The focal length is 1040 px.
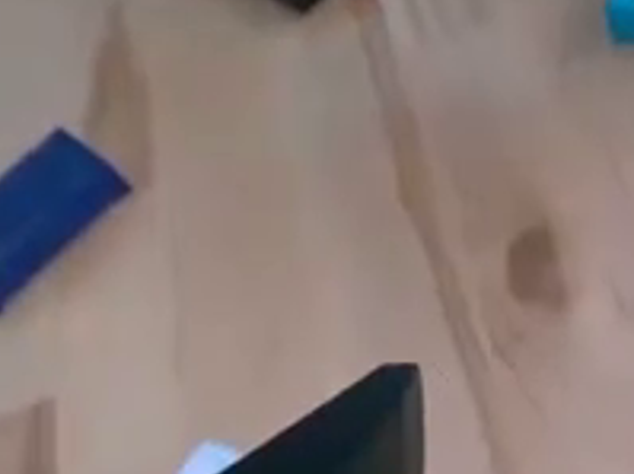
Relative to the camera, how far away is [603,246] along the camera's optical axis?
300mm

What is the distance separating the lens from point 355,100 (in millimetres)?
373

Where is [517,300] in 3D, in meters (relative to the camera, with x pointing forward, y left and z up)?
(0.301, -0.060, -0.019)

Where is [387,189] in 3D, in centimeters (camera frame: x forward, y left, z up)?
(34.4, -2.4, 1.6)

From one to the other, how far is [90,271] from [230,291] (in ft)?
0.18

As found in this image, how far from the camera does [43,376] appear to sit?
0.36 m

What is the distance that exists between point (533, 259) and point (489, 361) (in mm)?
35

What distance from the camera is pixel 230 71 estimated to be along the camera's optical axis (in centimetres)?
40.7

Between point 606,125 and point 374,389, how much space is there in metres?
0.25

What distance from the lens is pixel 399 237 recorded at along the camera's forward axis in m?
0.33

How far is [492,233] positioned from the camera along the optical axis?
318mm

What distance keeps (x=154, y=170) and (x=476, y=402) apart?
160 millimetres

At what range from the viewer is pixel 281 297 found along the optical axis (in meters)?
0.34

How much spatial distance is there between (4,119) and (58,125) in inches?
1.08

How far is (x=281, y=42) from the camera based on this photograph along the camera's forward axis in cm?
40.6

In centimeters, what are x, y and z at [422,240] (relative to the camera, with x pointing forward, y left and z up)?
(32.8, -3.4, -0.1)

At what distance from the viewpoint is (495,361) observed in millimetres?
294

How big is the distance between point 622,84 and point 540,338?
0.10 metres
